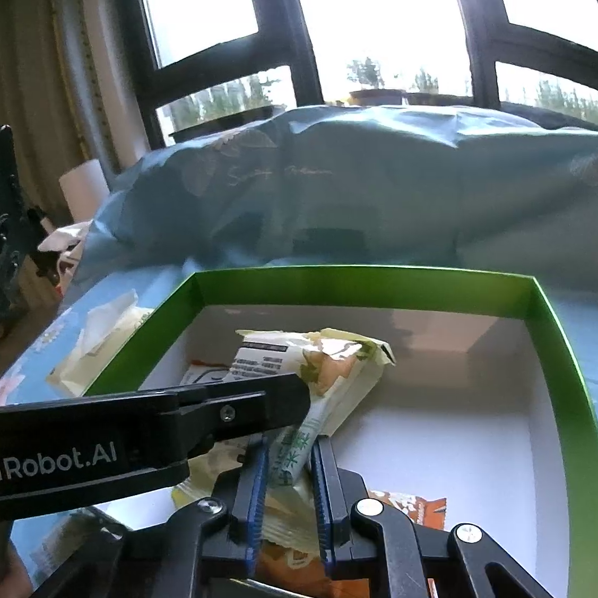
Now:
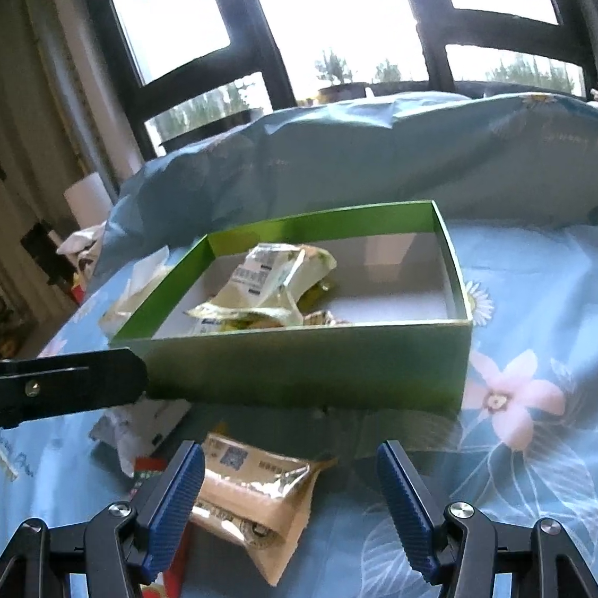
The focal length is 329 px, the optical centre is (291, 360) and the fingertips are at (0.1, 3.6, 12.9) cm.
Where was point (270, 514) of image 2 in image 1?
out of view
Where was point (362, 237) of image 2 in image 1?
[422, 312]
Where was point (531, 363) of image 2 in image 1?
out of view
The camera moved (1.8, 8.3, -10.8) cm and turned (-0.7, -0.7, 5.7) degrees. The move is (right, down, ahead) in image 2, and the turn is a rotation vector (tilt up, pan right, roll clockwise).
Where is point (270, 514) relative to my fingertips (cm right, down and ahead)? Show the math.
In image 1: out of view, so can't triangulate
Estimated depth: about 14.5 cm
Right of the camera: about -1.0 cm
Down from the camera: about 7.4 cm
From the fingertips = (right, down, depth) - fingertips = (-1.0, 7.4, 14.5) - (0.1, 3.6, 12.9) = (-1.1, 3.8, 1.6) cm
Would closing now pinch that exact spot? no
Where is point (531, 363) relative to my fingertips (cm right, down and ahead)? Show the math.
In image 1: out of view, so can't triangulate
Estimated depth: about 17.9 cm
Right of the camera: about 16.3 cm
Down from the camera: about 0.2 cm
From the fingertips = (right, down, depth) - fingertips = (16.3, 0.2, 17.9) - (0.1, 3.6, 12.9) = (16.2, -3.4, 5.0) cm
Would closing now pinch that exact spot? no
